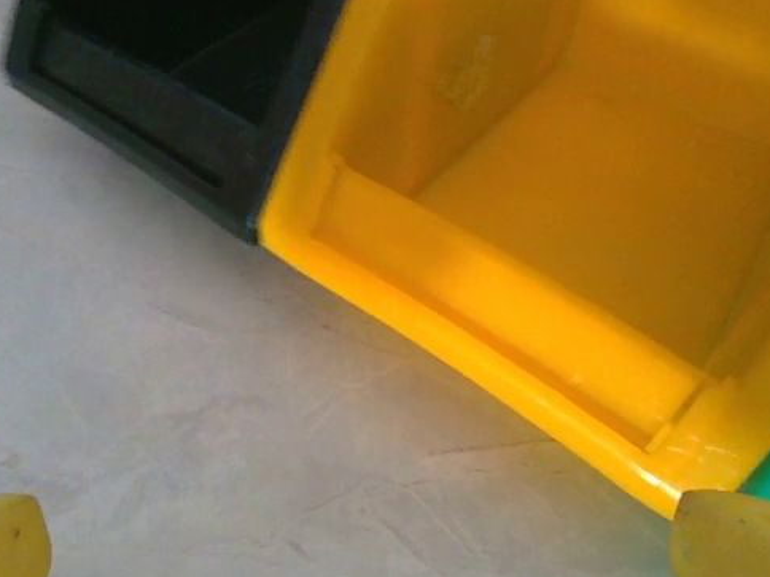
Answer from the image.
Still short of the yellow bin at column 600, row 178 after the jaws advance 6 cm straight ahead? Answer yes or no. yes
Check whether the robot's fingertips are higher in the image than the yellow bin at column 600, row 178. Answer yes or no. no
